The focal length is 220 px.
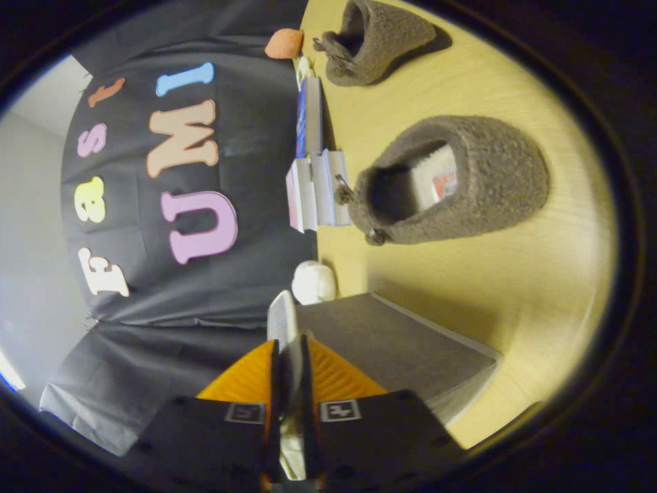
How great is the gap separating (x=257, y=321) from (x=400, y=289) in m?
0.783

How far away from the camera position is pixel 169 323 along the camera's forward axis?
79.1 centimetres

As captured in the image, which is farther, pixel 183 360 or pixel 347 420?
pixel 183 360

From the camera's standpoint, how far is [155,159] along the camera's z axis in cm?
64.8

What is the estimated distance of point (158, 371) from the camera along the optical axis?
529 millimetres

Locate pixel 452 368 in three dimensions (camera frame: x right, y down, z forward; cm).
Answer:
(9.9, 10.1, 12.6)

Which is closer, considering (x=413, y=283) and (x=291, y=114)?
(x=413, y=283)

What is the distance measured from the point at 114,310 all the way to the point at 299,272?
1077 millimetres

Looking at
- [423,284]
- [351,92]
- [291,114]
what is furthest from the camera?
[291,114]

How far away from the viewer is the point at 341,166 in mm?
407

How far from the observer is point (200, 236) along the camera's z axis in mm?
786

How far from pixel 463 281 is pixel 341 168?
32.4 cm

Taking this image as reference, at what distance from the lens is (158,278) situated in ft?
2.531

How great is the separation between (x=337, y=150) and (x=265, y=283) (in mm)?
680

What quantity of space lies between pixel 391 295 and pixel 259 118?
85.5cm

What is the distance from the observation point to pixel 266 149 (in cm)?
76.3

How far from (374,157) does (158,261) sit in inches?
36.99

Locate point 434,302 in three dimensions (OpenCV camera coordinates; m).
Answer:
(0.117, 0.068, 0.219)

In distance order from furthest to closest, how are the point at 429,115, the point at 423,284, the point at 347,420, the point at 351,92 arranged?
the point at 351,92 → the point at 423,284 → the point at 429,115 → the point at 347,420

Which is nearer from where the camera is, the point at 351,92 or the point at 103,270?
the point at 351,92

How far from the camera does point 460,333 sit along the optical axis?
0.174 meters

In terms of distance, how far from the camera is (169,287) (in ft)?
2.604

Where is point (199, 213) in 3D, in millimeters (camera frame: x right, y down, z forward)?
(-495, -155, 762)
